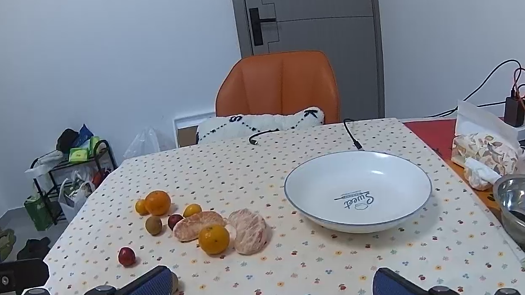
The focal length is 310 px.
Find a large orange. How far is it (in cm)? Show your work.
Position in the image: (158, 202)
Edges: (144, 203), (171, 203)
Span in the image = 171 - 144 = 27 px
Actual span: about 4.4 cm
Depth = focal length * actual span / span in the image = 310 * 4.4 / 27 = 50.5 cm
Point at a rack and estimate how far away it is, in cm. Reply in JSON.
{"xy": [46, 196], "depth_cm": 191.3}
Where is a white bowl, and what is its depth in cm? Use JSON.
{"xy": [351, 191], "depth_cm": 47.1}
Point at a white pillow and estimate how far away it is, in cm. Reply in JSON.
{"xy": [219, 128], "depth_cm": 111.0}
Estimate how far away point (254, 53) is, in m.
1.77
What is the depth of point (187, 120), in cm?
193.0
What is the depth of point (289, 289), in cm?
32.4
